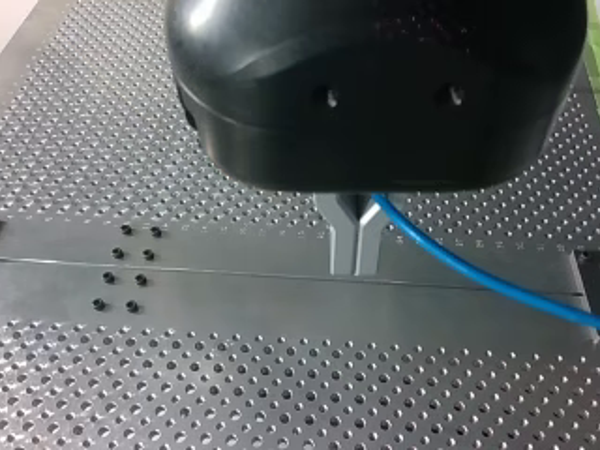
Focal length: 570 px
Is it the case that the spot at (x=171, y=357) lies farther from the camera than the spot at (x=62, y=72)?
Nope.
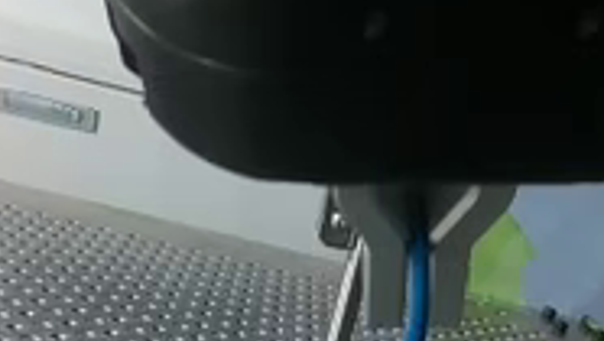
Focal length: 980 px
Is it the case that the spot at (x=183, y=316) lies farther from the camera than the spot at (x=121, y=254)?
Nope.
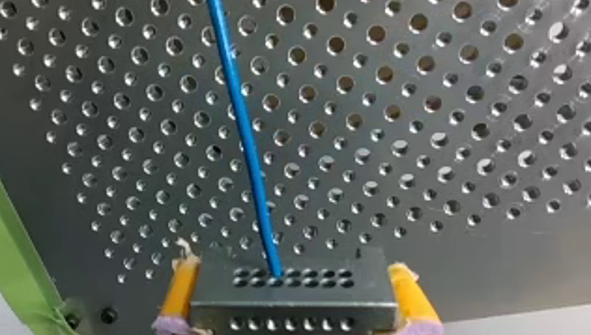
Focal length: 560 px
Is it the case that the spot at (x=543, y=221) lies farther from the camera than the spot at (x=129, y=287)?
Nope.
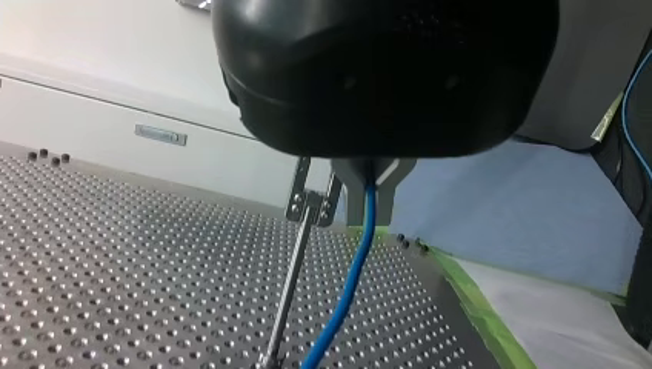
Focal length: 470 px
Is it the case that the slim metal post at (x=294, y=269) lies farther from the camera than the perforated metal bench at (x=116, y=269)?
Nope.
